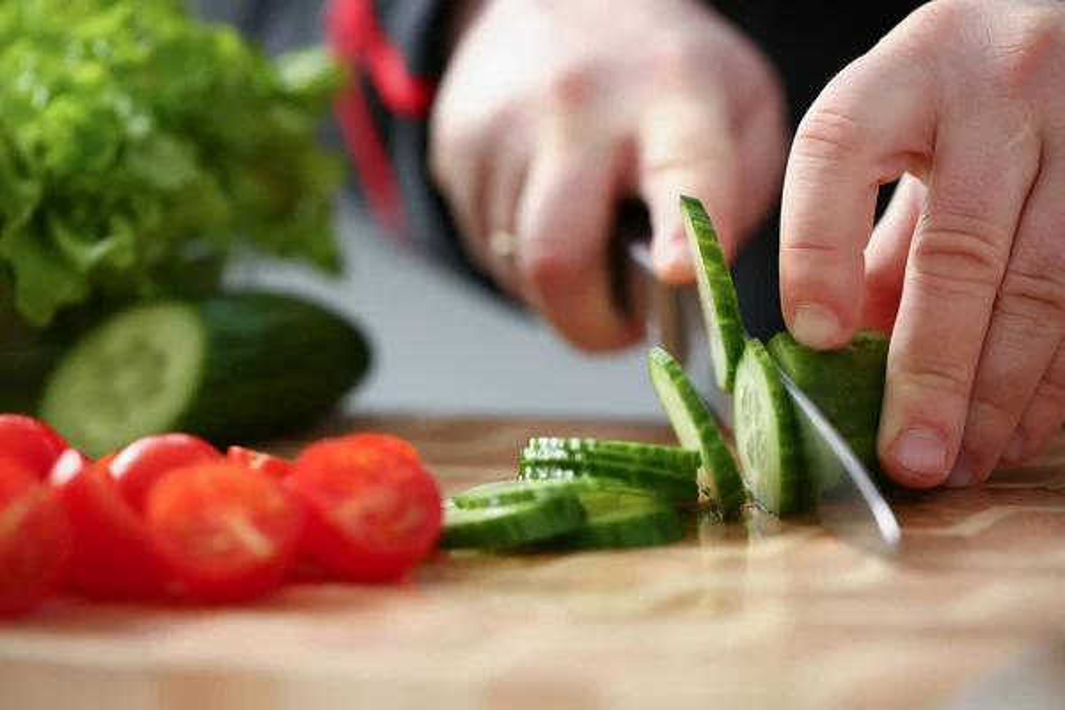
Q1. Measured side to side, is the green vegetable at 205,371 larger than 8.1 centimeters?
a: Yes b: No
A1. b

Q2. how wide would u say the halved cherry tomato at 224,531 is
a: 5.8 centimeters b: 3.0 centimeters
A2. b

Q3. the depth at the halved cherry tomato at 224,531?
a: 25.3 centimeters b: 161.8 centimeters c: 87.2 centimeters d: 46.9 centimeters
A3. d

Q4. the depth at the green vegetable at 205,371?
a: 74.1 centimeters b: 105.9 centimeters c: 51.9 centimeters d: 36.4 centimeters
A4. a

